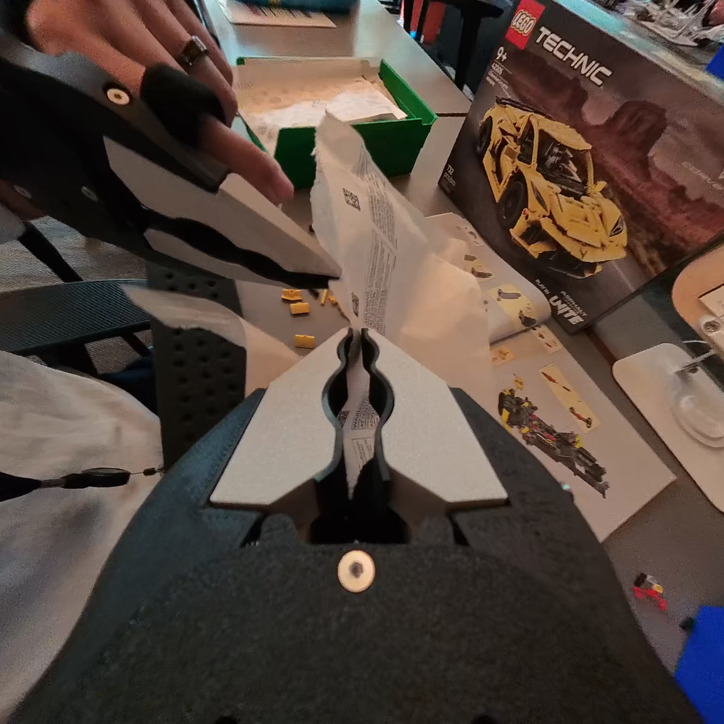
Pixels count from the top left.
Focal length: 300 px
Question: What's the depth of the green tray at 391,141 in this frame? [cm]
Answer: ~52.4 cm

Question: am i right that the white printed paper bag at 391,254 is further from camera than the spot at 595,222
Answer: nope

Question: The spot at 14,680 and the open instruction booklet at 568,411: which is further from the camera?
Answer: the open instruction booklet at 568,411

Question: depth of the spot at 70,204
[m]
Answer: ~0.142 m

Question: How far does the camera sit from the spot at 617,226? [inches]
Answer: ~14.9 in

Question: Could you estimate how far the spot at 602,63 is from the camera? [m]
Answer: ~0.342 m

